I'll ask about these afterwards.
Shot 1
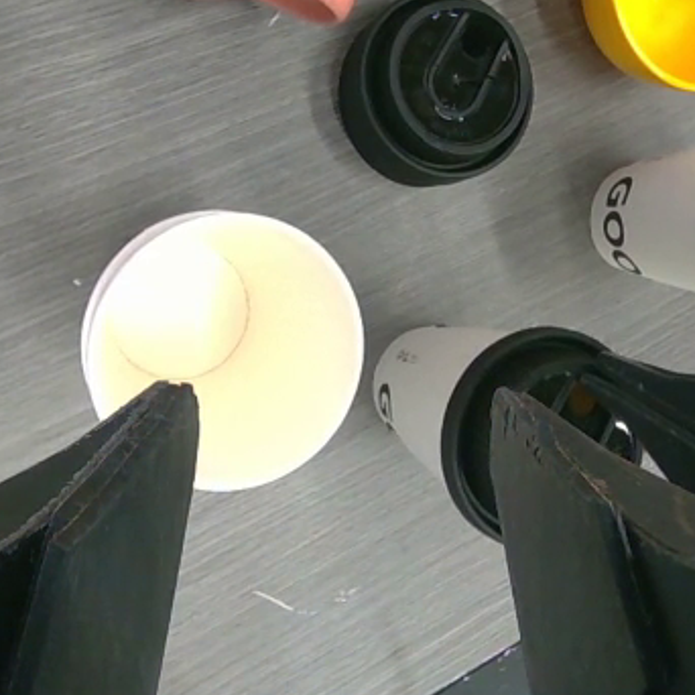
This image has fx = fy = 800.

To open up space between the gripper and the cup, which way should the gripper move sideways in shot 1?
right
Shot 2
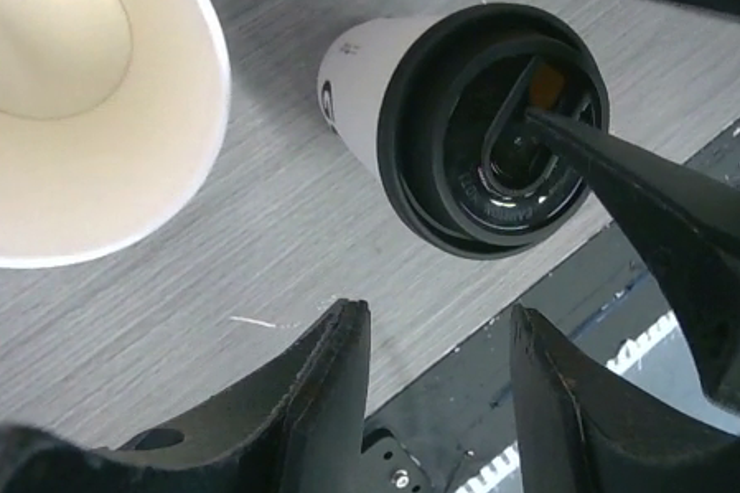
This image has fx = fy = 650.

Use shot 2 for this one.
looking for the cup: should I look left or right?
left
